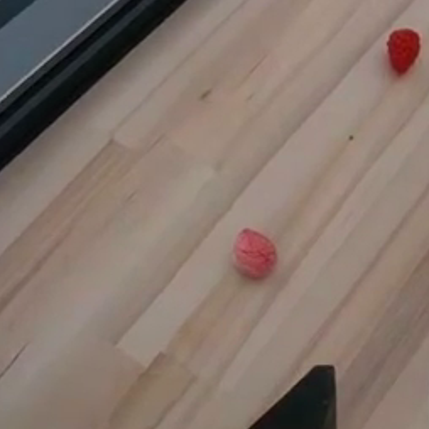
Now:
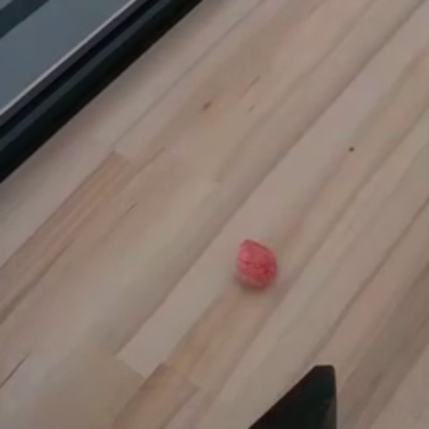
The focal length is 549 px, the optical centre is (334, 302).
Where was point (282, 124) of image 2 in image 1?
[282, 112]
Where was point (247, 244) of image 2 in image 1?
[246, 233]
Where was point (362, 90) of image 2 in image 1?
[361, 77]
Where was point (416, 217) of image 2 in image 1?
[416, 205]
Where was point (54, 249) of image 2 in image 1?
[53, 238]
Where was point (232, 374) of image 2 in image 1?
[232, 362]
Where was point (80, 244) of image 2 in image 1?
[78, 233]
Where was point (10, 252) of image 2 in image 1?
[9, 242]
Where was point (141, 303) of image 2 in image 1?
[140, 292]
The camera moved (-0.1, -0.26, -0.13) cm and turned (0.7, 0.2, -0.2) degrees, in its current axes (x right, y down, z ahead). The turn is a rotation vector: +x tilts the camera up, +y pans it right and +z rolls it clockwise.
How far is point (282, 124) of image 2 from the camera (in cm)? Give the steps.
Match in image 1: (282, 112)
Lens distortion: small
With the camera's turn undone = (282, 112) rotated by (-0.7, -0.2, 0.2) degrees = (281, 119)
Parallax in y = 119 - 124 = -5 px, too small to triangulate
Estimated depth: about 37.4 cm
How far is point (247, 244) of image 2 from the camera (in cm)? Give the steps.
Match in image 1: (246, 233)
Lens distortion: small
With the camera's turn undone = (246, 233) rotated by (-0.7, -0.2, 0.2) degrees = (244, 239)
Parallax in y = 239 - 244 = -5 px, too small to triangulate
Estimated depth: about 32.5 cm
